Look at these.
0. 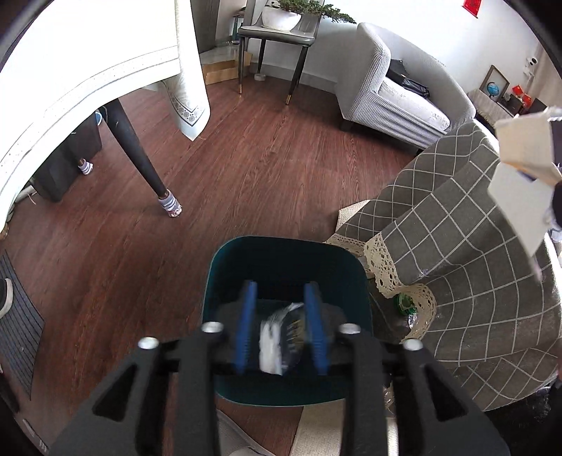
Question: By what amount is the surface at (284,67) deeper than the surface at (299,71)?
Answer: around 337 mm

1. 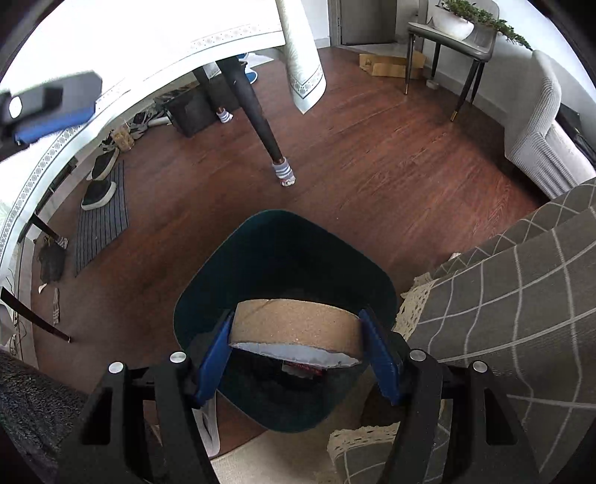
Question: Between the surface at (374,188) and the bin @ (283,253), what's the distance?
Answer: around 411 mm

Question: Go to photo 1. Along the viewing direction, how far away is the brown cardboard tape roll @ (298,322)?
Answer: around 96 mm

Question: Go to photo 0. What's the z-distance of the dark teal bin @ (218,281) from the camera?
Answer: around 291 mm

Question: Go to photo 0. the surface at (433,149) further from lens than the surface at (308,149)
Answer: no

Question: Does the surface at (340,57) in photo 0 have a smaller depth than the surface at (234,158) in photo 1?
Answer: no

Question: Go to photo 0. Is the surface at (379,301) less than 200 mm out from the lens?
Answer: no

